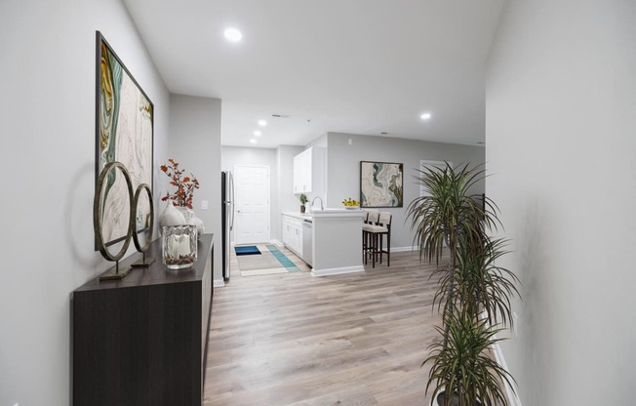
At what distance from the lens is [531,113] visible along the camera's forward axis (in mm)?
1647

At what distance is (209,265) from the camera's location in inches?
98.5

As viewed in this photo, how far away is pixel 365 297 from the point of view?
362 cm

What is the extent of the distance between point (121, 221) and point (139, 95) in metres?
1.09

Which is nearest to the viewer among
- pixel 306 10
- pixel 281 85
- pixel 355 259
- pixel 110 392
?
pixel 110 392

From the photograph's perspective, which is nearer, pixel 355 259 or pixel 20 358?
pixel 20 358

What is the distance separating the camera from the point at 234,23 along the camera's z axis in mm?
2225

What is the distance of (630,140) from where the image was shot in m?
0.90

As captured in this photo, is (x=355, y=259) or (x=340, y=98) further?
(x=355, y=259)

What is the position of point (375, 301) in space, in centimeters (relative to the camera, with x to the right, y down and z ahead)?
(72, 124, 348)

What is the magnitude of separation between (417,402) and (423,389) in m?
0.15

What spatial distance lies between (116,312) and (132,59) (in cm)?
189

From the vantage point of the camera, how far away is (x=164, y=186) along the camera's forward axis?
3346 mm

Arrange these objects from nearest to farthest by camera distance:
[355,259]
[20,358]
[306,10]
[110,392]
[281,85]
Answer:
[20,358] → [110,392] → [306,10] → [281,85] → [355,259]

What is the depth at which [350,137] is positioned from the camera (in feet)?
20.5

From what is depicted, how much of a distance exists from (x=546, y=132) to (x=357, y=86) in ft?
8.12

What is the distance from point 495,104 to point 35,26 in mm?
2877

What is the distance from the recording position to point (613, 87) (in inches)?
38.7

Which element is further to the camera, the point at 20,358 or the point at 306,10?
the point at 306,10

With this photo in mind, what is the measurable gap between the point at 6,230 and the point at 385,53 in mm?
2927

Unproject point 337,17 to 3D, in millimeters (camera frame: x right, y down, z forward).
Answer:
(156, -1452, 2146)

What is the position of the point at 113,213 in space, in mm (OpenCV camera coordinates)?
(-1202, 60, 1615)

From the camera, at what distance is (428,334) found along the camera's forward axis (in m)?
2.64
